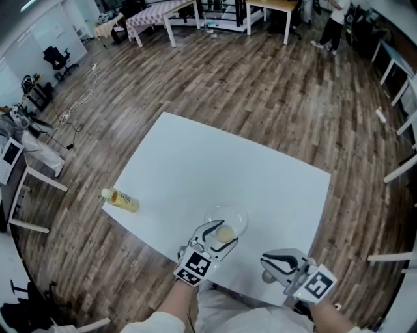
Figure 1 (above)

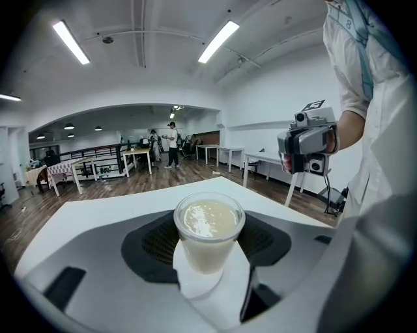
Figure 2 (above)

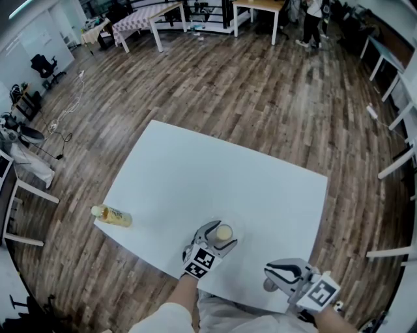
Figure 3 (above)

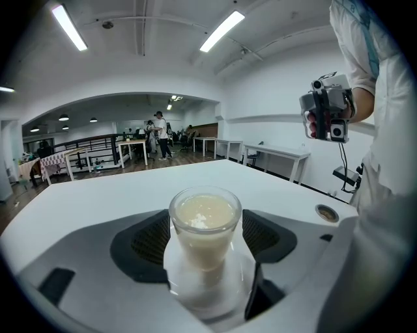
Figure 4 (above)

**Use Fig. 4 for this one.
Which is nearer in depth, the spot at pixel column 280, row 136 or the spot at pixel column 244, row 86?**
the spot at pixel column 280, row 136

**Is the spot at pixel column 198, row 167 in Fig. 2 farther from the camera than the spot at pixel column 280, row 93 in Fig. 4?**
yes

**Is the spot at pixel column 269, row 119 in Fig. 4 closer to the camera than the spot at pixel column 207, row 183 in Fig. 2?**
no

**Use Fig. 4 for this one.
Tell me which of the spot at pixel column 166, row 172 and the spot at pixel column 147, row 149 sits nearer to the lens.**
the spot at pixel column 166, row 172

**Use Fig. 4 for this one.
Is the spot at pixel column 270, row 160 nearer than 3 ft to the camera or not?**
no

